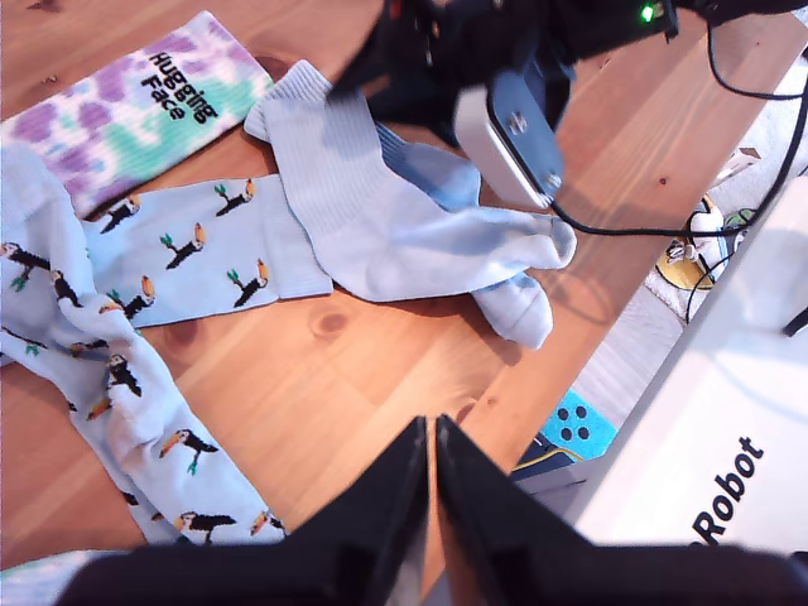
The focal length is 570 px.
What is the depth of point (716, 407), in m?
0.381
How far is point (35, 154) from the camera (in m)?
0.308
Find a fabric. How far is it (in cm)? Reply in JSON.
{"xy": [160, 101], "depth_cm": 34.5}
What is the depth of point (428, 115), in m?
0.341
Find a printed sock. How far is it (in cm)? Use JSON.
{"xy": [215, 246], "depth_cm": 32.7}
